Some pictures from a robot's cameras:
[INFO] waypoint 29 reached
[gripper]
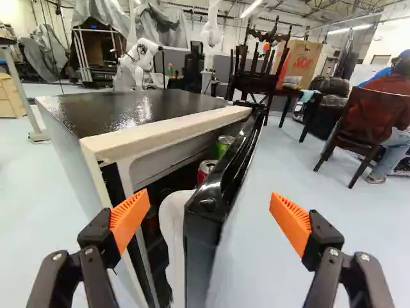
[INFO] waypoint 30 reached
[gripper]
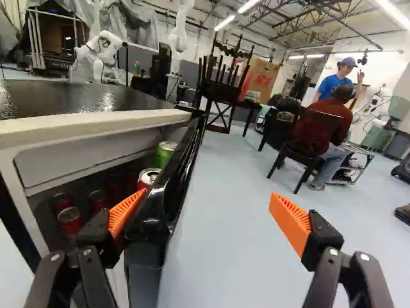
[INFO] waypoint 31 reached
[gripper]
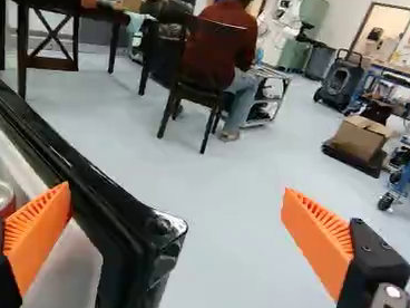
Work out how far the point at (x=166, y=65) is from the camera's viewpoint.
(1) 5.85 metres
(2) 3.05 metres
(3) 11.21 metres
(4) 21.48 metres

2

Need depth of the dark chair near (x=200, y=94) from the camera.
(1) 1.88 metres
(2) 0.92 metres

1

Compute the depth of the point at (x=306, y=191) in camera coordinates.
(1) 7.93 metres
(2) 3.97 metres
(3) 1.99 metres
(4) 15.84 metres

3

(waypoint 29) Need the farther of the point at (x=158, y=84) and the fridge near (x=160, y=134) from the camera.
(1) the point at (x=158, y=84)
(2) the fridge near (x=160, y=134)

1

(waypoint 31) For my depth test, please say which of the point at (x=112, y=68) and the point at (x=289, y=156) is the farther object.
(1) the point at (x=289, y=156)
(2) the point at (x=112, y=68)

2

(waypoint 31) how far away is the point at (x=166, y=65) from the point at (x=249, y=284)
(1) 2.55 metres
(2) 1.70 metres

1

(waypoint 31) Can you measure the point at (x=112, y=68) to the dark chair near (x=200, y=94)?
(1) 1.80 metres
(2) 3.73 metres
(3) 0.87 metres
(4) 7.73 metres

1

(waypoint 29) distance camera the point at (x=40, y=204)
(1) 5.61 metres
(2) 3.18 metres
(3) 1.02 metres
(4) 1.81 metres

3

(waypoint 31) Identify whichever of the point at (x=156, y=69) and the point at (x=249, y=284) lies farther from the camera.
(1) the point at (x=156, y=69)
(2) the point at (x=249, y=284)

1

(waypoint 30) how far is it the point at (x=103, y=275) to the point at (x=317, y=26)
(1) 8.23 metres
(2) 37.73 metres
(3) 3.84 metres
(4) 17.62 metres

1

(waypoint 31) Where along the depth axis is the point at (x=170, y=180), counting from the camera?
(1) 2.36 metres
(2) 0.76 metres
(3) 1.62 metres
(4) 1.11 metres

3

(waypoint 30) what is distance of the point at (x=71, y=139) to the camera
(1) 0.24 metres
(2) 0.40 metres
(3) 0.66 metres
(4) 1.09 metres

1

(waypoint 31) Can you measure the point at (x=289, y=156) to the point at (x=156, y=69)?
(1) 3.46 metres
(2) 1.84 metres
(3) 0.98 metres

2

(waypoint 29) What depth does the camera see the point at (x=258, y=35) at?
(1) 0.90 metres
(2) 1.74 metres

2

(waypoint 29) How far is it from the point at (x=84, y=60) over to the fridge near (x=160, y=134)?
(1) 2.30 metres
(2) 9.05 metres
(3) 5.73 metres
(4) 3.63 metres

3

